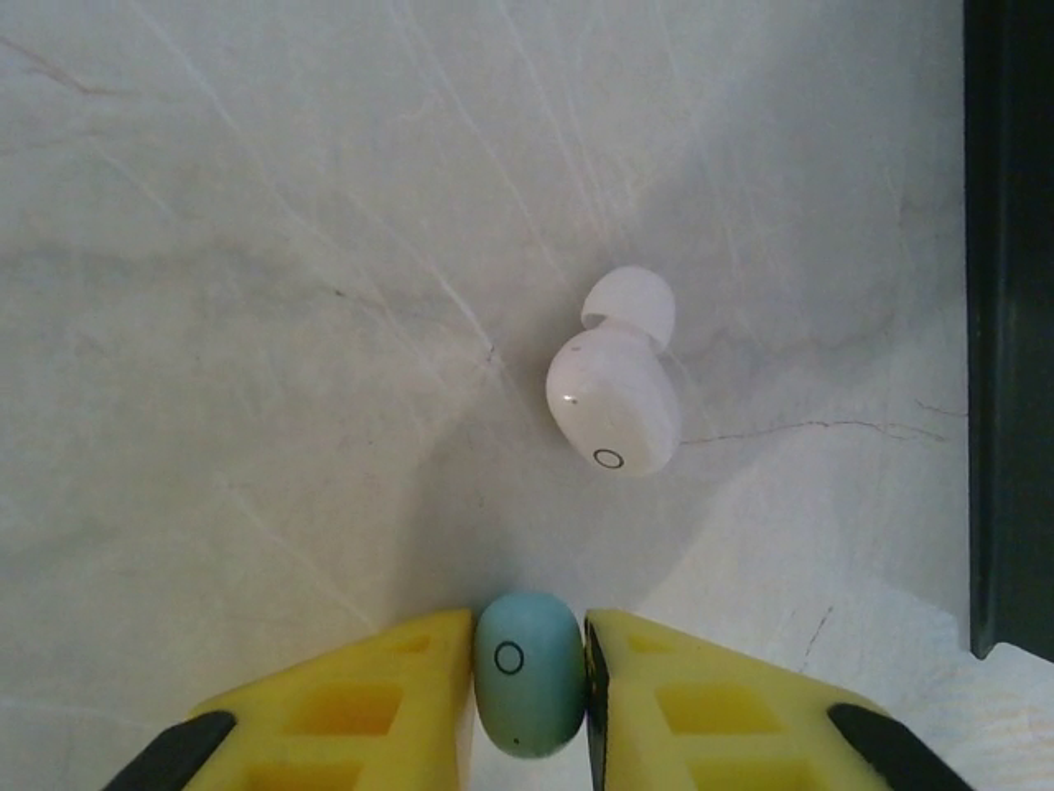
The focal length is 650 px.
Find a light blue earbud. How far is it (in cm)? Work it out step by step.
Position in the image: (527, 671)
Endpoints: (531, 592), (531, 758)
Size in the image = 758 - 592 = 166 px
Real size ≈ 2.1 cm
Distance from the camera = focal length * real size / size in the image = 650 * 2.1 / 166 = 8.2 cm
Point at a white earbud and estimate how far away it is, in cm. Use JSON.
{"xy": [611, 393], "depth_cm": 7.9}
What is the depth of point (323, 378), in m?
0.073
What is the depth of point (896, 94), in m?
0.114
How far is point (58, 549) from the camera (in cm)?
6.3
